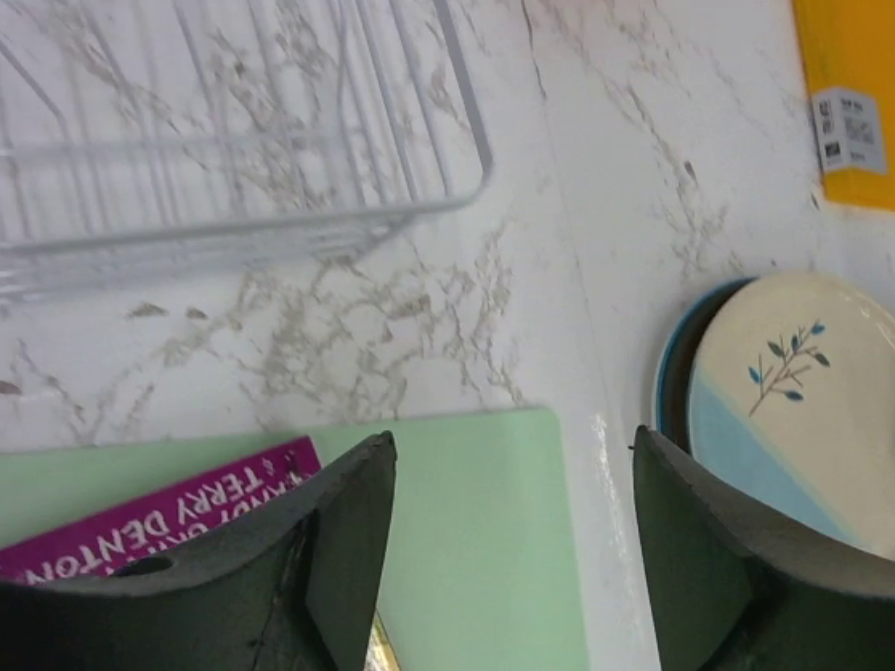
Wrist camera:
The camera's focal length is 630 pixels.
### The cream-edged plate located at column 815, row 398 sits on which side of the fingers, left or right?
right

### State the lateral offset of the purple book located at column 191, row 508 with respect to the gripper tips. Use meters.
left by 0.13

